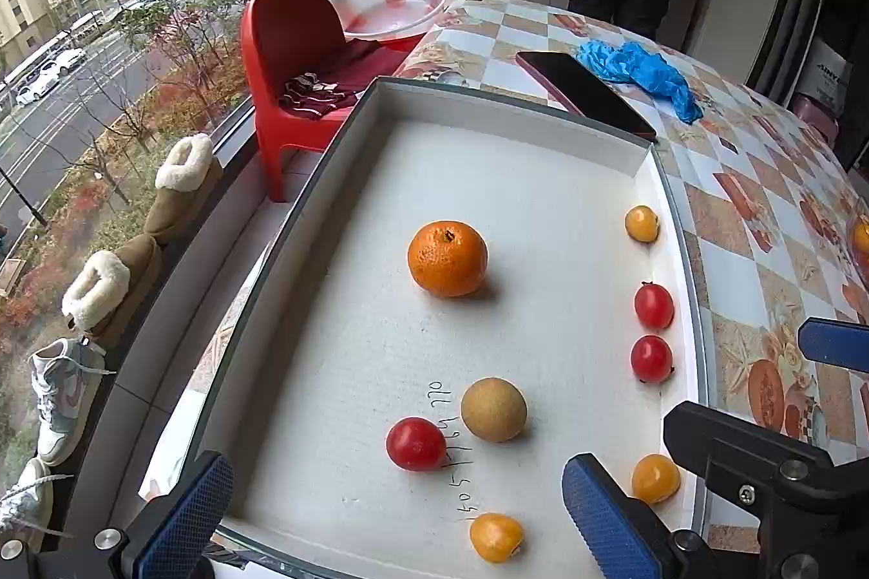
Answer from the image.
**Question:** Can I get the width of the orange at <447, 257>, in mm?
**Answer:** 37 millimetres

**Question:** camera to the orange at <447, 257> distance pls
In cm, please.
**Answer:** 17.1 centimetres

